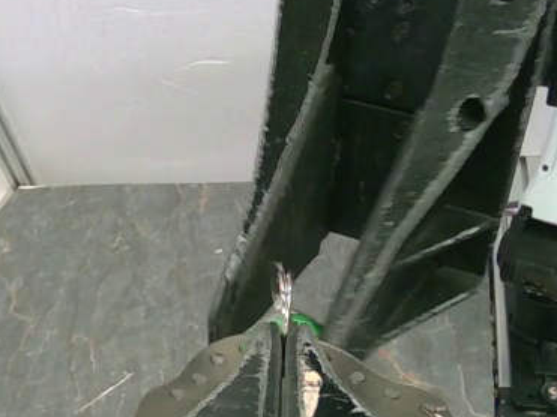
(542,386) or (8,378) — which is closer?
(542,386)

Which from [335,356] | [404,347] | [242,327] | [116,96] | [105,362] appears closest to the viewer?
[335,356]

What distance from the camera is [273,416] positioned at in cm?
9.3

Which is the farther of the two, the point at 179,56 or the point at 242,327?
the point at 179,56

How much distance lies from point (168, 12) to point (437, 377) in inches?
21.84

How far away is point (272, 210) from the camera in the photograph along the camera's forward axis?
0.589 ft

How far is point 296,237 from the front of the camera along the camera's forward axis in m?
0.201

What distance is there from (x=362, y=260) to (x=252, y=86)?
2.445 ft

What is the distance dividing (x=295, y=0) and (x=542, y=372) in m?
0.501

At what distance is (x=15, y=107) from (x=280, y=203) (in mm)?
906

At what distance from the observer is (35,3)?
2.868 ft

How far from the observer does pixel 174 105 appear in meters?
0.927

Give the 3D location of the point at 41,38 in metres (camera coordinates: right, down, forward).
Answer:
(-0.321, -0.230, 0.904)

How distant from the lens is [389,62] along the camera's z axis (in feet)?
0.658

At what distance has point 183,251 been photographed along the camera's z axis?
32.77 inches

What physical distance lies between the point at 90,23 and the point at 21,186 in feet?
1.024

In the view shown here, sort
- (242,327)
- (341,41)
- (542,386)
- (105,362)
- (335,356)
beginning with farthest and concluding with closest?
(105,362)
(542,386)
(341,41)
(242,327)
(335,356)

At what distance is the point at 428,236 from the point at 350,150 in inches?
1.88

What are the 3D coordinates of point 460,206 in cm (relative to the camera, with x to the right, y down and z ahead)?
(5.5, 0.0, 19.4)

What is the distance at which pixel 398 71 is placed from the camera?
200mm

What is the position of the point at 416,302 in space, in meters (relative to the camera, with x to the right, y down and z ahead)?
(0.041, 0.028, 0.189)

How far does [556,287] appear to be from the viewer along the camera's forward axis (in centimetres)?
54.1

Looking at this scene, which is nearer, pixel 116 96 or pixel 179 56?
pixel 179 56
